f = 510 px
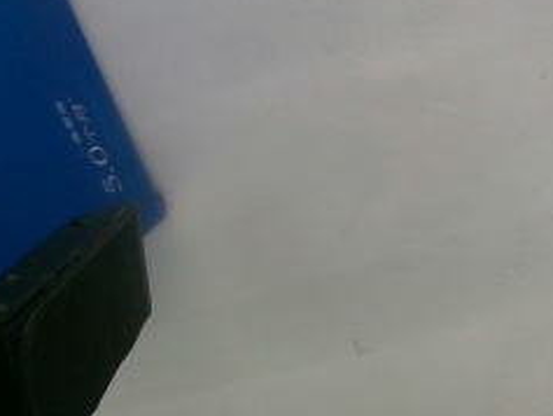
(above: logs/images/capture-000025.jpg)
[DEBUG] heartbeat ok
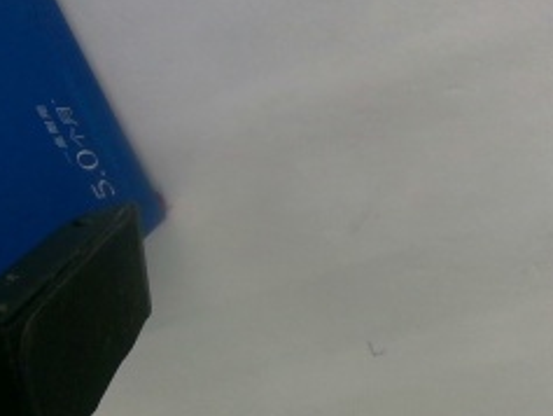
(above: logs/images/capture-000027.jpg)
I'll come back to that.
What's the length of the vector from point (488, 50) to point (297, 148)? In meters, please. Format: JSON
{"estimate_m": 0.073}

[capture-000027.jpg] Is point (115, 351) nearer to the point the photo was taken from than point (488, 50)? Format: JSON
{"estimate": true}

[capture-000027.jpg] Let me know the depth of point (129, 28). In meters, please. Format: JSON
{"estimate_m": 0.178}

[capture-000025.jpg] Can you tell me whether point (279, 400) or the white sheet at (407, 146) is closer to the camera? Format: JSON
{"estimate": "white sheet at (407, 146)"}

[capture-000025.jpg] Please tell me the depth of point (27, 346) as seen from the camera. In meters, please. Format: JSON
{"estimate_m": 0.064}

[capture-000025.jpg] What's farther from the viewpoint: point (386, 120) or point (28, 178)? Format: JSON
{"estimate": "point (386, 120)"}

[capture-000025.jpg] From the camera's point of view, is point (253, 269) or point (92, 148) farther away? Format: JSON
{"estimate": "point (253, 269)"}

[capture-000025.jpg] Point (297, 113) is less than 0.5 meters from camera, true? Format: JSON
{"estimate": true}

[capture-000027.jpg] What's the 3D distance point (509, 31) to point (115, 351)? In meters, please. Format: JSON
{"estimate_m": 0.147}

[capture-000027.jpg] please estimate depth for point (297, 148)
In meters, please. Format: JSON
{"estimate_m": 0.183}

